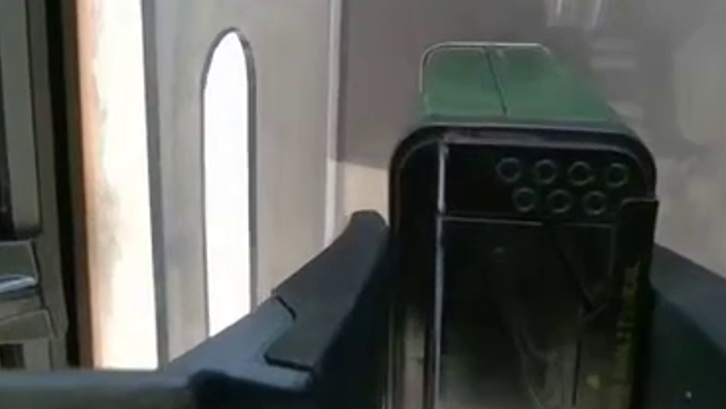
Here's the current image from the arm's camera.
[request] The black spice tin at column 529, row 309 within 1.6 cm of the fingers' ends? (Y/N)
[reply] N.
